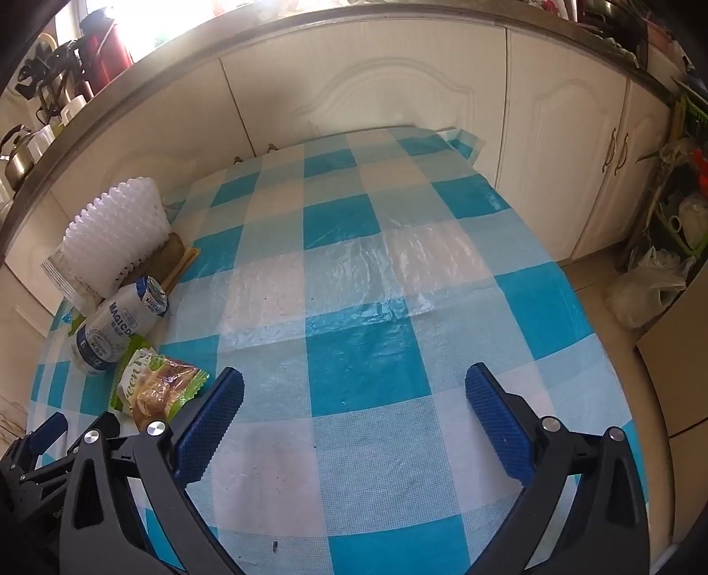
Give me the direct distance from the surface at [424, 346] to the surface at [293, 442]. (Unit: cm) That's roughly 7.7 centimetres.
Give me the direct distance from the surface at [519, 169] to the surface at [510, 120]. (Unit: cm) That's roughly 11.3 centimetres.
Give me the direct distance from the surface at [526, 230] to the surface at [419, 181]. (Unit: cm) That's roughly 10.3 centimetres.
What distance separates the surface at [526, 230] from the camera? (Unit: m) The camera is 0.165 metres from the surface at [526, 230].
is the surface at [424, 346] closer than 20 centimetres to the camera Yes.
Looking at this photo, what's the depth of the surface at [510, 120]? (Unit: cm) Somewhere near 33.5 centimetres.
